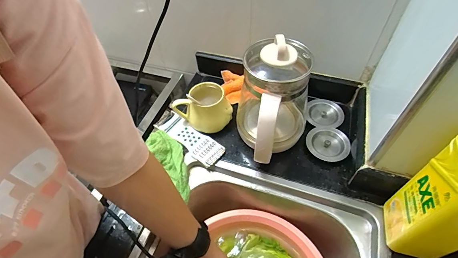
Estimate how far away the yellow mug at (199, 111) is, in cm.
55.8
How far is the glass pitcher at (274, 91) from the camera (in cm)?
48.2
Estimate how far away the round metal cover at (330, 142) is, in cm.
53.6
